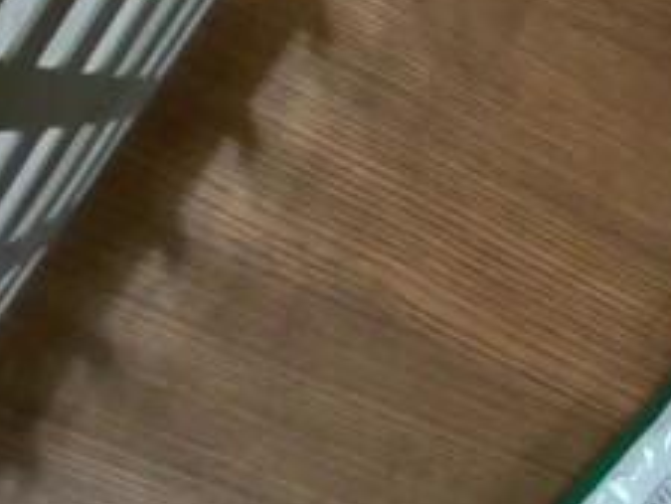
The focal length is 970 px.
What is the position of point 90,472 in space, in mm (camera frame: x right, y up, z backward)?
(-67, -63, -298)

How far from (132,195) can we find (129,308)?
0.106 feet

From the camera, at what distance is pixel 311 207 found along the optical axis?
11.26 inches

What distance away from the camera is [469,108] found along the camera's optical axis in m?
0.280

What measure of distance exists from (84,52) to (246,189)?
0.093 metres

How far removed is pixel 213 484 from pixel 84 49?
146 millimetres

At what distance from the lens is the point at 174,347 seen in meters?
0.293

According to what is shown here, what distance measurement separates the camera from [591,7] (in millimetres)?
276

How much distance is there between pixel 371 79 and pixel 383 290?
2.42 inches

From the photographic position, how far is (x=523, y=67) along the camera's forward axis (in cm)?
27.8

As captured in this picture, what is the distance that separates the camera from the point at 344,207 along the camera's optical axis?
285 mm

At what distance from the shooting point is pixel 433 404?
0.948ft

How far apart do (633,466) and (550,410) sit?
0.097ft

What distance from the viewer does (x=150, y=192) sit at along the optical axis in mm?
289

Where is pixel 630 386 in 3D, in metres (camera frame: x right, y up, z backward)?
(0.089, -0.041, -0.284)

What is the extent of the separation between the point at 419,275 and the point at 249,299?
0.161 feet

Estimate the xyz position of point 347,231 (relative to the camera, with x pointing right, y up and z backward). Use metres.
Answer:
(0.005, 0.006, -0.286)

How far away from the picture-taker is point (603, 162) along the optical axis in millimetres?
279
